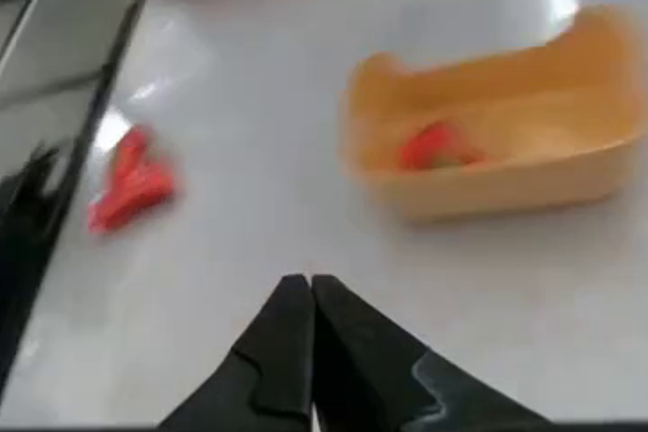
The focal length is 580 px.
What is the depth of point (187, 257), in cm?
41.8
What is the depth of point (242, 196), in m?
0.43
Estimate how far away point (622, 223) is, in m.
0.31
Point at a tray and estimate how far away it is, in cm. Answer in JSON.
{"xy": [502, 112], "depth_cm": 36.9}
